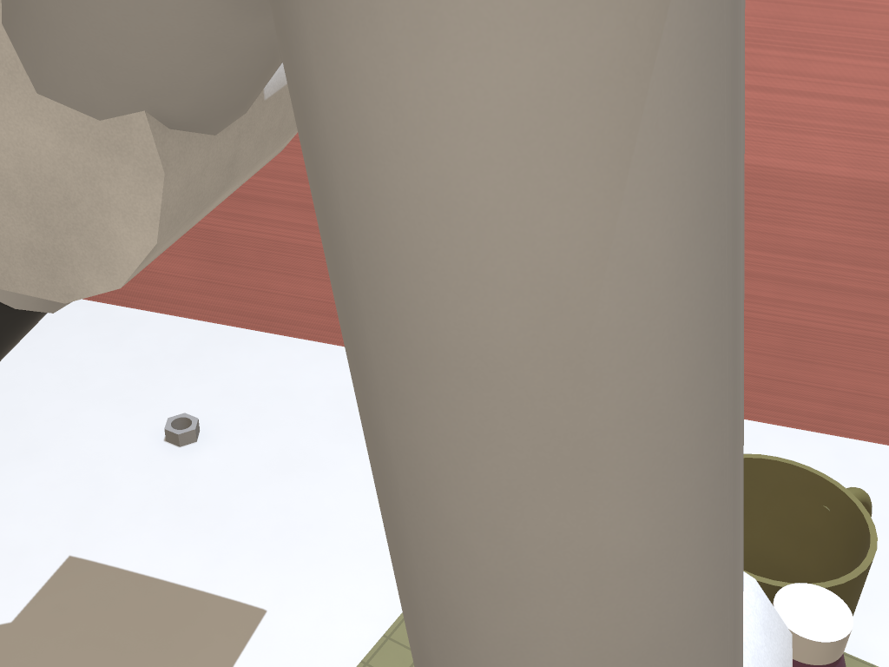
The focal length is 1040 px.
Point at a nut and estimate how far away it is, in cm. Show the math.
Location: (181, 430)
Opposite edges: (165, 432), (199, 427)
Size in the image = √((199 − 165)² + (432 − 427)²) = 34 px
Real size ≈ 2.1 cm
Depth = focal length × real size / size in the image = 1040 × 2.1 / 34 = 64.2 cm
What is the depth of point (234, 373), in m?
0.716
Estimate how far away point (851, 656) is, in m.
0.525
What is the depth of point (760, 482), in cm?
51.2
